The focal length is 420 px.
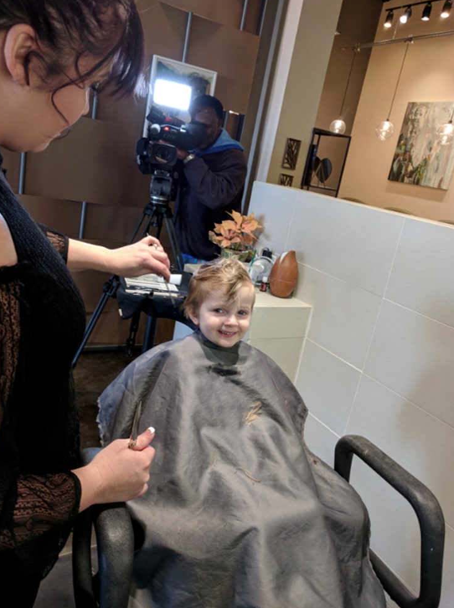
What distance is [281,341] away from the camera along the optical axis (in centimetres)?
187

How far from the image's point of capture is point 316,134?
7.68 ft

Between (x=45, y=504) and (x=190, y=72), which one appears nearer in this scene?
(x=45, y=504)

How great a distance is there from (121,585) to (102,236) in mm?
2015

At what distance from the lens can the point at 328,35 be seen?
2.17 meters

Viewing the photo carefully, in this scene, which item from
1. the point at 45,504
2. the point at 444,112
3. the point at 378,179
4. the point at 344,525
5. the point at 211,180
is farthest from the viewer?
the point at 378,179

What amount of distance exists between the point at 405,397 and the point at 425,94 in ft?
13.0

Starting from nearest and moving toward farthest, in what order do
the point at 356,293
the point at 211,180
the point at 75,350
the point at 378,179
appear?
the point at 75,350
the point at 356,293
the point at 211,180
the point at 378,179

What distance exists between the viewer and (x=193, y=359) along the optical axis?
1298 millimetres

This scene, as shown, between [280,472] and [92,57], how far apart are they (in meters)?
0.99

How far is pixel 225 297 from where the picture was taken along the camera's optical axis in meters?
1.24

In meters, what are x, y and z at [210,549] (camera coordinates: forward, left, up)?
(0.92, 0.04, -0.54)

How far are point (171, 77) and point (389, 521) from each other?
2.33 m

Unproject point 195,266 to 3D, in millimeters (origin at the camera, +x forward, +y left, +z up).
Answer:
(2150, 161, 192)

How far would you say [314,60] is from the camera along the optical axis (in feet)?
7.16

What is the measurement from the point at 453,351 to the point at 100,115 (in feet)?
6.59

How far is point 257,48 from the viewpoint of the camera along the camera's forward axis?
236 cm

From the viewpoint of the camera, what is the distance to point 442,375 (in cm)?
138

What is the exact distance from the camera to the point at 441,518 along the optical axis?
94 centimetres

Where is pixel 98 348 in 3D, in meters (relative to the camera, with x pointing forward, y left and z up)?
(2.67, 0.82, -0.28)

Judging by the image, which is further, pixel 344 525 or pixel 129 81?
pixel 344 525

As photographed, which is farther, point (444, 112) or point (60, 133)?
point (444, 112)

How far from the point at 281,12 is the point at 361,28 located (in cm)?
314
